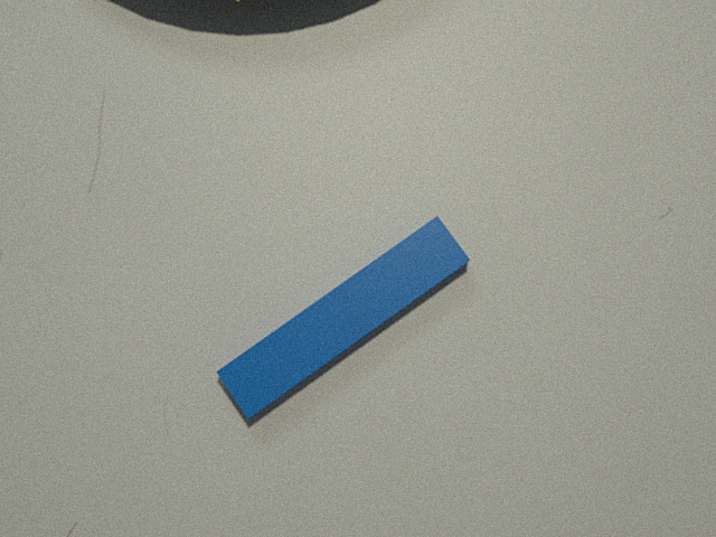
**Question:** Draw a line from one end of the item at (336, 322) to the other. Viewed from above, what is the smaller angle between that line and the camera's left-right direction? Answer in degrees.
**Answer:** ~35°

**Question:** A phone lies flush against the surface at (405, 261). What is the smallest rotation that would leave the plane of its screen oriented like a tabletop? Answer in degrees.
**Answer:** ~0°

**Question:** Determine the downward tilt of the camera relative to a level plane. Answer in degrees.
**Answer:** ~81°

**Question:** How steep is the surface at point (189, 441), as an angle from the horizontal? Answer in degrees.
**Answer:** ~0°

